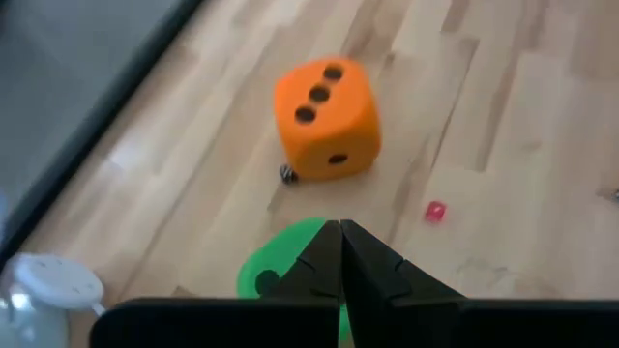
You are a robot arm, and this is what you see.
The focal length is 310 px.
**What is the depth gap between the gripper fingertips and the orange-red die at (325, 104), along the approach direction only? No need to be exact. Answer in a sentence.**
The approach depth from the fingertips to the orange-red die at (325, 104) is about 6 inches.

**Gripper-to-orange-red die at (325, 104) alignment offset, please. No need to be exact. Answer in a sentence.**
The horizontal and vertical correction to target the orange-red die at (325, 104) is 0 inches left and 1 inch up.

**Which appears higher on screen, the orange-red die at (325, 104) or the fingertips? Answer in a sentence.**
The orange-red die at (325, 104) is higher in the image.

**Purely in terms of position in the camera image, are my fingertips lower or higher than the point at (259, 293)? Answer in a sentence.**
The fingertips are higher in the camera image.

